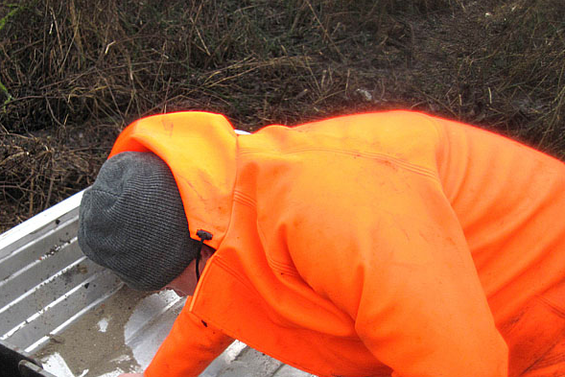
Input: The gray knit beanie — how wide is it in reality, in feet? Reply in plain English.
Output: About 0.7 feet.
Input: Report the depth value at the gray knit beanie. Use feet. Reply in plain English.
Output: The gray knit beanie sits about 4.7 feet away.
